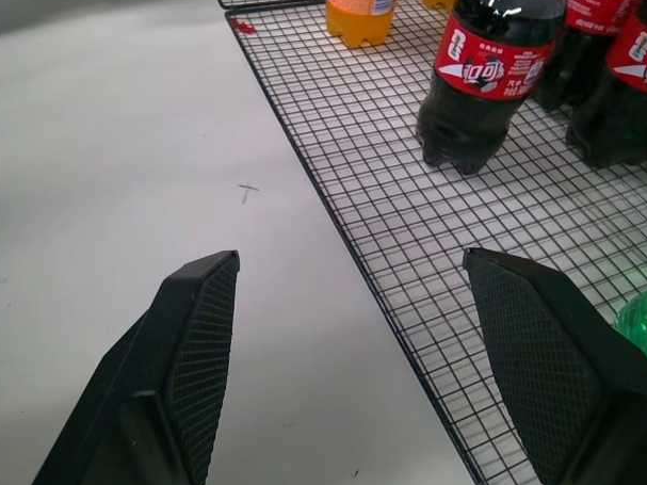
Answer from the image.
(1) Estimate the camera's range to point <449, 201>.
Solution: 275 millimeters, roughly.
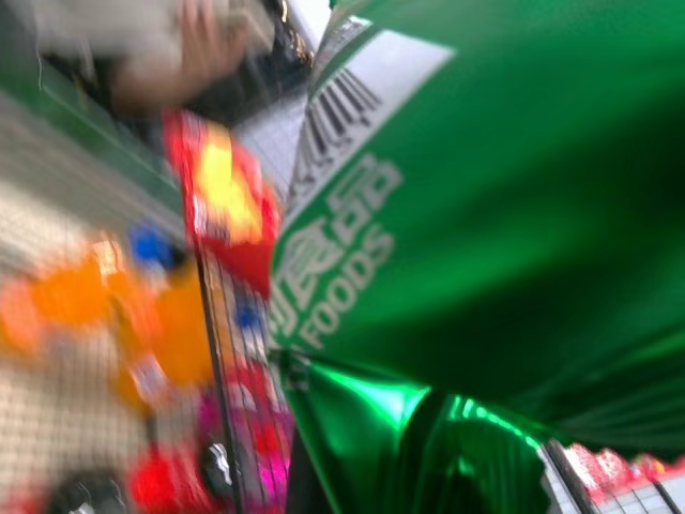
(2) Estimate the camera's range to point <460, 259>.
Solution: 55 millimeters, roughly.
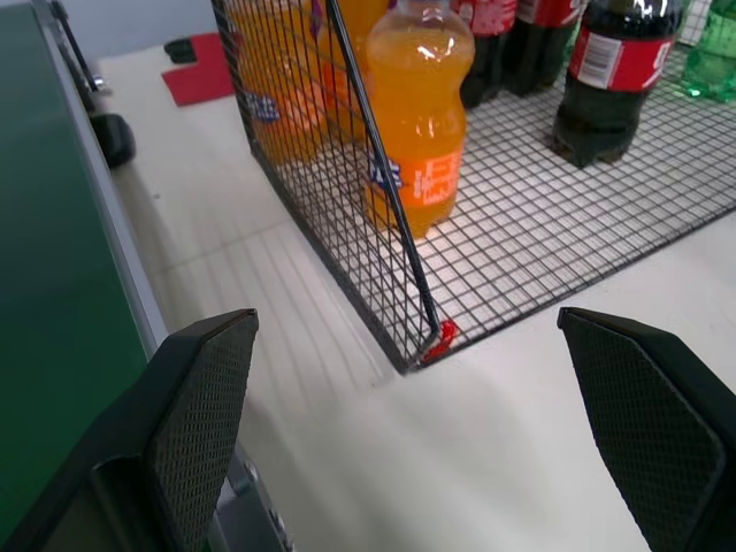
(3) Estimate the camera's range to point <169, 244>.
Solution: 316 millimeters, roughly.
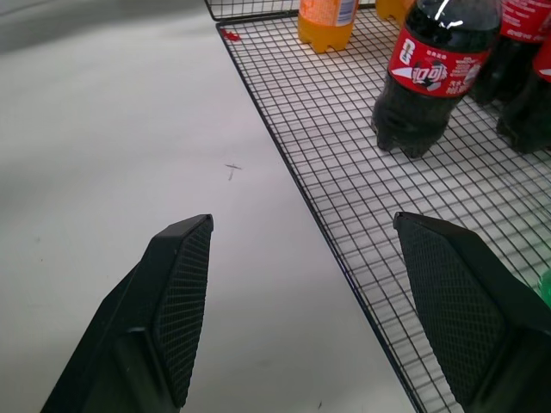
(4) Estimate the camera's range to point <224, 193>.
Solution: 249 millimeters, roughly.
